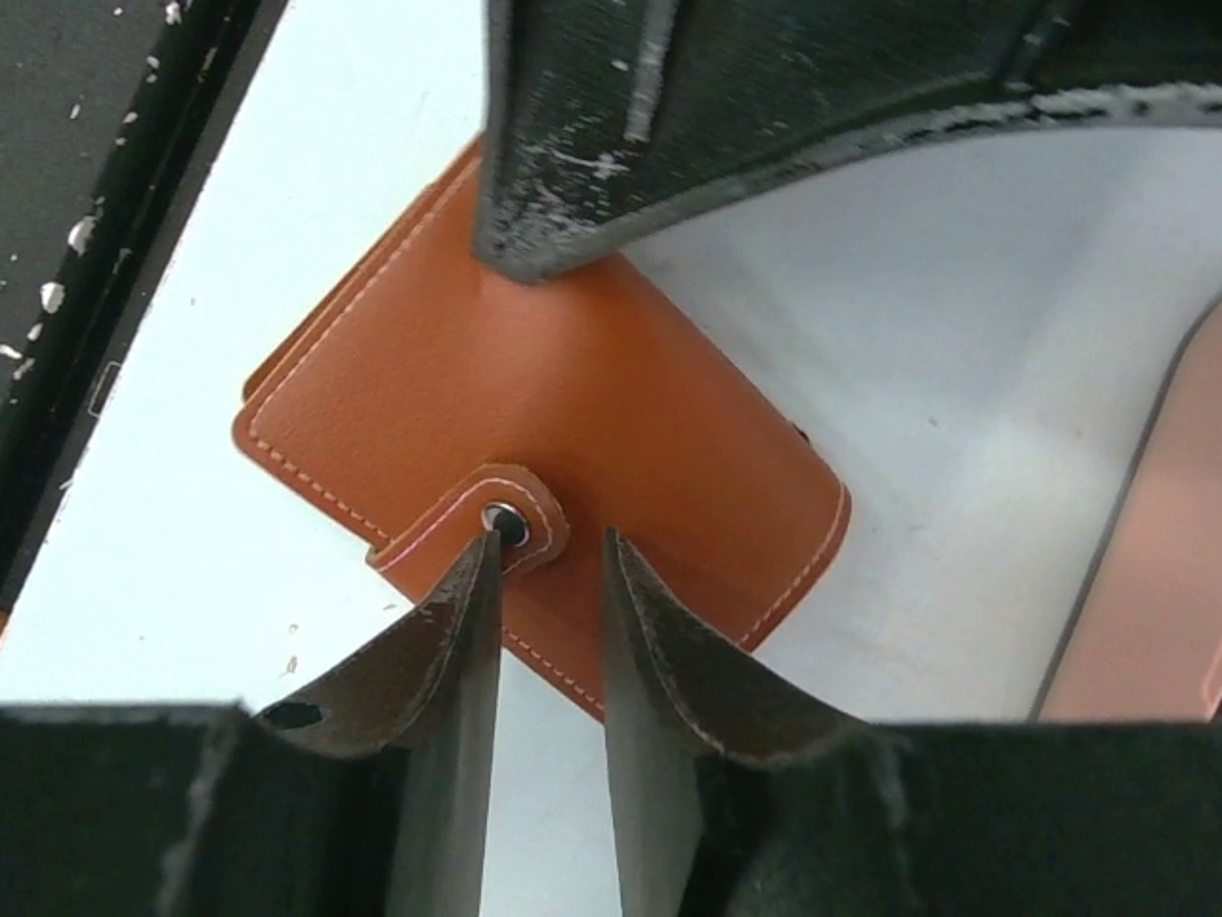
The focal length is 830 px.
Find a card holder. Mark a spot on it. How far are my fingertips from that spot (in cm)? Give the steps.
Where the fingertips would meet: at (549, 552), depth ≈ 14.9 cm
Card holder: at (464, 396), depth ≈ 14.5 cm
Ahead = object depth − fingertip depth = 14.5 − 14.9 = -0.4 cm
Right of the fingertips ≈ -1.5 cm
Down from the fingertips ≈ -2.8 cm
Total distance = √(ahead² + right² + down²) = √((-0.4)² + (-1.5)² + (-2.8)²) = 3.2 cm
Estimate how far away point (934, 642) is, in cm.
20.9
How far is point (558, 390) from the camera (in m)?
0.147
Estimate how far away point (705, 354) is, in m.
0.157
